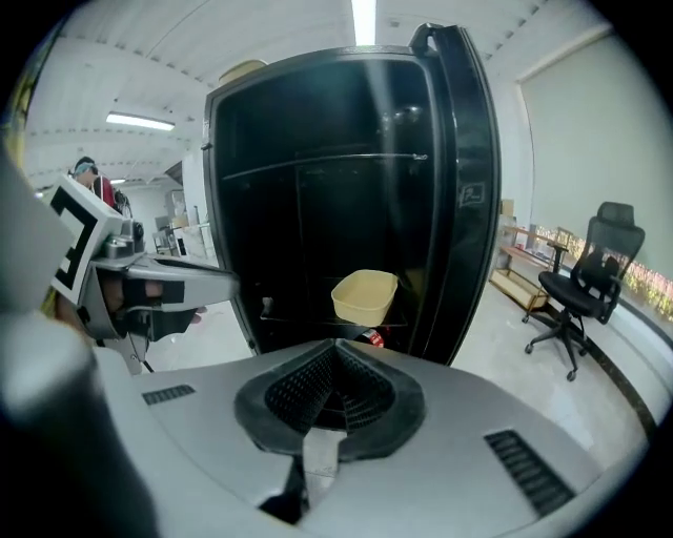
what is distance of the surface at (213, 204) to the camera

0.194 m

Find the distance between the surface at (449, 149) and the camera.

0.099 m

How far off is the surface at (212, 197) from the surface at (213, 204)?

0.011 m

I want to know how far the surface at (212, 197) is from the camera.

0.191 m

